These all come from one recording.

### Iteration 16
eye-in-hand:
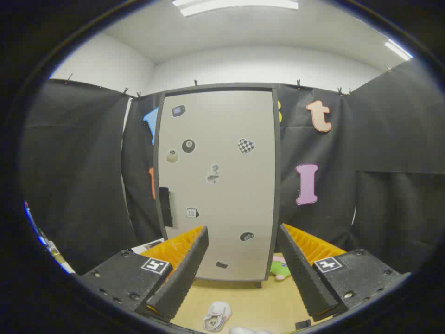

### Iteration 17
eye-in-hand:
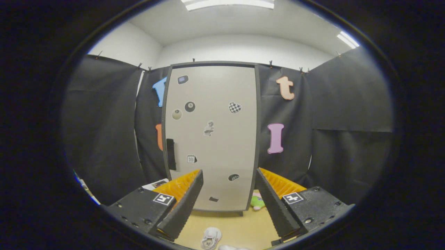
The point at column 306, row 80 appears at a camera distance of 88.2 cm.
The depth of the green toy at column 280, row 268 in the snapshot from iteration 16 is 53.5 cm.
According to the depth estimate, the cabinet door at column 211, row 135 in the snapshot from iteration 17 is 42.1 cm from the camera.
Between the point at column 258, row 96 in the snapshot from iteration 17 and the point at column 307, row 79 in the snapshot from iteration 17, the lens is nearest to the point at column 258, row 96 in the snapshot from iteration 17.
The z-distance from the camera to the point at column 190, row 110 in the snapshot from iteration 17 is 41.8 cm.
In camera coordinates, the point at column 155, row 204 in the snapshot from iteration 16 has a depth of 102.5 cm.
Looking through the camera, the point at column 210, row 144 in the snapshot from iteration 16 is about 44.1 cm away.
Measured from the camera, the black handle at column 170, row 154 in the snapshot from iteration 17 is 41.5 cm away.
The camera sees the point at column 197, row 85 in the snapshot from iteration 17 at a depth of 41.5 cm.
